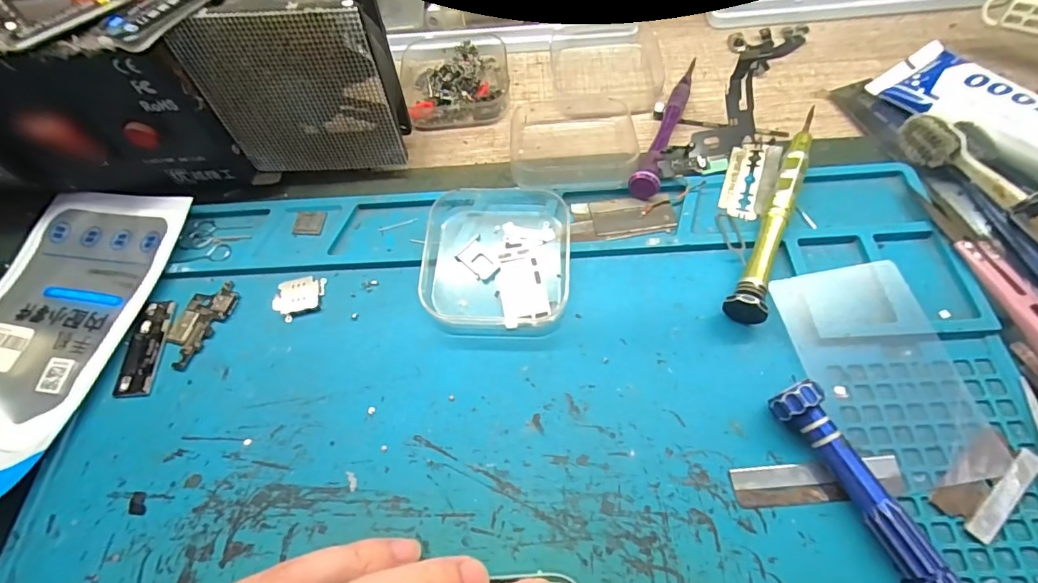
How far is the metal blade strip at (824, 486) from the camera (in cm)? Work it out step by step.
Edge pixels: (733, 490), (901, 474)
Actual size parallel to the image plane ≈ 5.9 cm
Size in pixels = √((901 − 733)² + (490 − 474)²) = 169 px
Focal length ≈ 480 px
Distance from the camera = focal length × actual size ÷ size in pixels = 480 × 5.9 ÷ 169 = 16.8 cm
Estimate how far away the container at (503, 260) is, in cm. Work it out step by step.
Edge pixels: (421, 260), (569, 260)
Actual size parallel to the image plane ≈ 6.7 cm
Size in pixels = 569 − 421 = 148 px
Distance from the camera = focal length × actual size ÷ size in pixels = 480 × 6.7 ÷ 148 = 21.7 cm
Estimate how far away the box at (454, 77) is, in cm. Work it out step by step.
Edge pixels: (399, 82), (509, 82)
Actual size parallel to the image plane ≈ 6.4 cm
Size in pixels = 509 − 399 = 110 px
Distance from the camera = focal length × actual size ÷ size in pixels = 480 × 6.4 ÷ 110 = 27.9 cm
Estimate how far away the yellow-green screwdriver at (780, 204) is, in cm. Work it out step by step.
Edge pixels: (814, 106), (730, 319)
Actual size parallel to the image plane ≈ 10.2 cm
Size in pixels = √((814 − 730)² + (319 − 106)²) = 229 px
Distance from the camera = focal length × actual size ÷ size in pixels = 480 × 10.2 ÷ 229 = 21.4 cm
